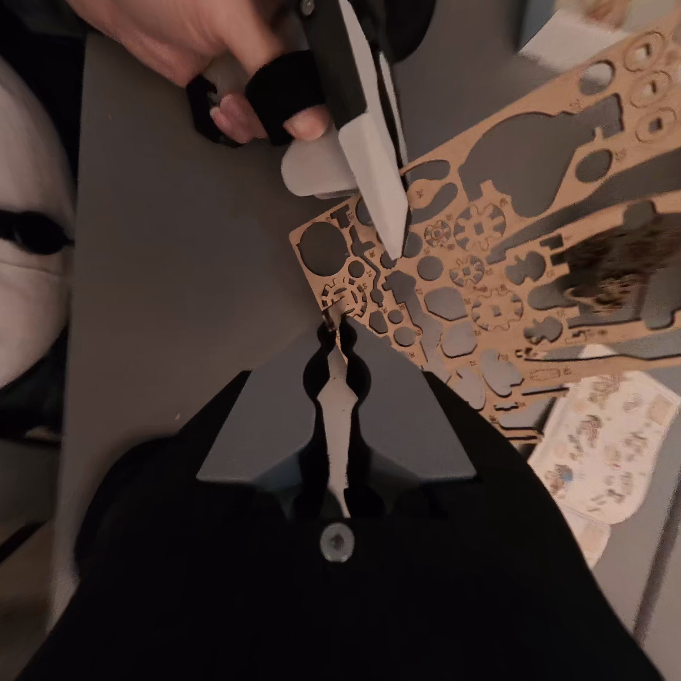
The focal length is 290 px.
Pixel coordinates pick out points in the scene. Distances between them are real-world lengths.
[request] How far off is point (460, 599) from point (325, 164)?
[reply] 6.4 inches or so.
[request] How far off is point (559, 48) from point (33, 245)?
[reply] 16.0 inches or so.
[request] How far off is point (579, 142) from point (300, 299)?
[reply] 10.4 inches or so.
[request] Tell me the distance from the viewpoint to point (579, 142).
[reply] It's roughly 9.3 inches from the lens.
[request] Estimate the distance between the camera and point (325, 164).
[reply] About 5.6 inches.
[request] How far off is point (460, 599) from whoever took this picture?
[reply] It's roughly 1.7 inches from the lens.
